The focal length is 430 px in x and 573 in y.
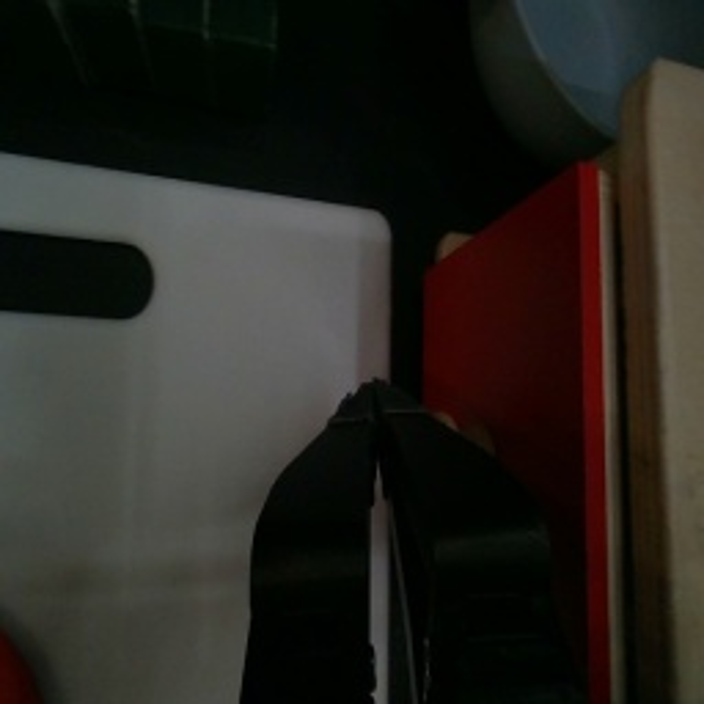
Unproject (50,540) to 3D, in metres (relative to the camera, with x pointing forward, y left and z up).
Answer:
(0.147, 0.104, -0.049)

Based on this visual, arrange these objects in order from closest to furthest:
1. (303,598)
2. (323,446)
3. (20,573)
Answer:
1. (303,598)
2. (323,446)
3. (20,573)

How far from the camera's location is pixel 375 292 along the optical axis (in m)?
0.19

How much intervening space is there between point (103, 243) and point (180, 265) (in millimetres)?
28

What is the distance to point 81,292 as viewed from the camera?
15.8 centimetres

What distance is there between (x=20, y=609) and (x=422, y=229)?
0.616ft

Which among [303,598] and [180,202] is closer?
[303,598]

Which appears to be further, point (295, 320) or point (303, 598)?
point (295, 320)

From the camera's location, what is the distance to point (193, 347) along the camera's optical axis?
0.545ft

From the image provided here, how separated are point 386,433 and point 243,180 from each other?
10.9cm

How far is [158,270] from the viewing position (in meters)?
0.17

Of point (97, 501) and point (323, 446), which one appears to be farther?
point (97, 501)

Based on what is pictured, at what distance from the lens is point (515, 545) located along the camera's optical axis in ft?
0.23

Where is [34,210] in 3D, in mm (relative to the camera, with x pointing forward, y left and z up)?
(155, 115, 39)

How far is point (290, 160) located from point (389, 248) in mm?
51

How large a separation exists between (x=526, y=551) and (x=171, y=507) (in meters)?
0.13

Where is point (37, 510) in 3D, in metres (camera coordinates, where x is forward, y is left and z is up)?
(0.148, 0.109, -0.041)

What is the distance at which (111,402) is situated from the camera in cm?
15.8

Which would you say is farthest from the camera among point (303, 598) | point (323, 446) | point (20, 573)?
point (20, 573)

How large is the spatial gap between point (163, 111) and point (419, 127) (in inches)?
4.40

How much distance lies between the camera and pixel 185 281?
167 millimetres

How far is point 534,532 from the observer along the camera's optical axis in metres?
0.07

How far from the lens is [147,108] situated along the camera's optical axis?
0.17m
